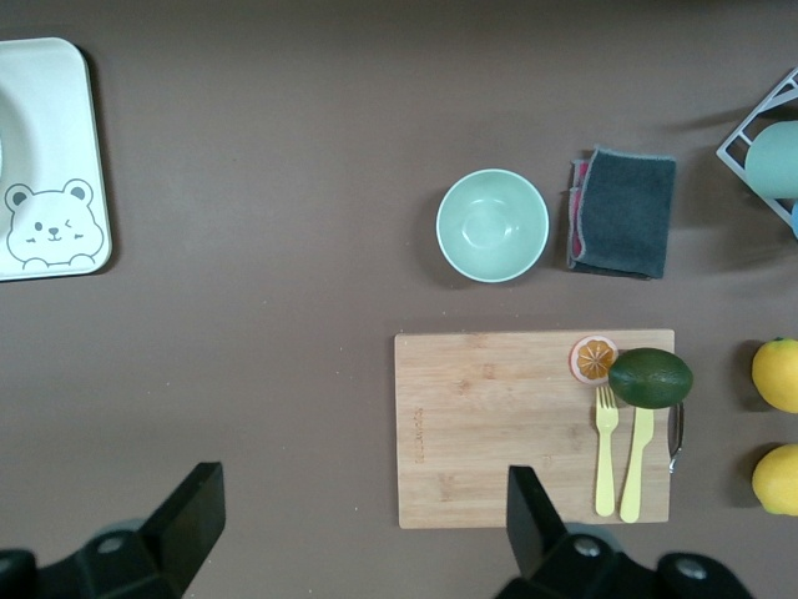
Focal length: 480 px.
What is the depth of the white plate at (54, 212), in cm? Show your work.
Physical size ≈ 26.9 cm
Opposite edges: (55, 39), (55, 275)
Size in the image = 275 - 39 = 236 px
Depth = focal length * physical size / size in the image = 480 * 26.9 / 236 = 54.7 cm
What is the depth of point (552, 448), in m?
0.57
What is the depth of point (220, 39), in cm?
55.1
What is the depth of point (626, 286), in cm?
57.0
